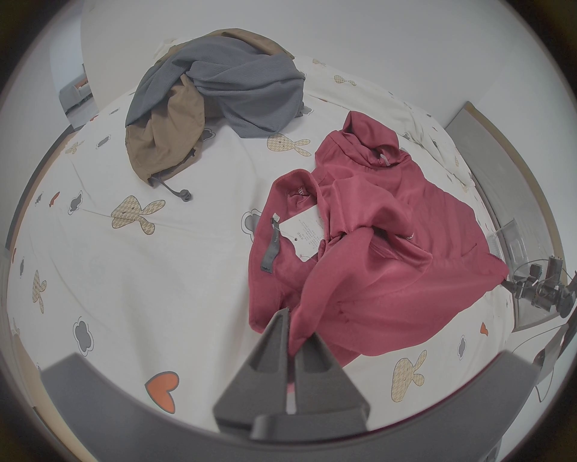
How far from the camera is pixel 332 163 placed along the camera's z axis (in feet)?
0.79

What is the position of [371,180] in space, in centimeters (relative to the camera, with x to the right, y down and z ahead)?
(13.7, -8.5, 23.1)

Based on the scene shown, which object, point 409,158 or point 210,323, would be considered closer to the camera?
point 210,323

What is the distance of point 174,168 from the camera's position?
0.582 feet

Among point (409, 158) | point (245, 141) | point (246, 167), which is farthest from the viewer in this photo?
point (409, 158)

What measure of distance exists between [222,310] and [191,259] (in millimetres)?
60

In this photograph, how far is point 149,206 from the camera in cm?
15.3

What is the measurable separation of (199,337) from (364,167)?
34.5cm

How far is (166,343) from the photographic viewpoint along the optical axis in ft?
0.32

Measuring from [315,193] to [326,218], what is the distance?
3.5 centimetres

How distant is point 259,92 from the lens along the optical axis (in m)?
0.19

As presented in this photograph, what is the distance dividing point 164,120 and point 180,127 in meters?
0.06

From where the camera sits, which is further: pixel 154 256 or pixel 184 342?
pixel 154 256

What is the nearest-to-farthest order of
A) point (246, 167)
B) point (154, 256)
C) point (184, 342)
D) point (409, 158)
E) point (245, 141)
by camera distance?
point (184, 342) < point (154, 256) < point (246, 167) < point (245, 141) < point (409, 158)

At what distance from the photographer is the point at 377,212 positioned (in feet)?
0.45

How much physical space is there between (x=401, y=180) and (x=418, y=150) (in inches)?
14.39

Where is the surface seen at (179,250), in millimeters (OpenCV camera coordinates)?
(-112, 20, 141)

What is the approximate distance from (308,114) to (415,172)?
0.29 meters

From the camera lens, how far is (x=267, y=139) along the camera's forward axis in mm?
248

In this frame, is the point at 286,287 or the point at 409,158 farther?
the point at 409,158

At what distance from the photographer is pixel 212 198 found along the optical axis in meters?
0.17

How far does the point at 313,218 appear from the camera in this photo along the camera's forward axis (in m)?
0.18

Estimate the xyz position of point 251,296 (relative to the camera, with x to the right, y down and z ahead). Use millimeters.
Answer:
(-28, 48, 110)
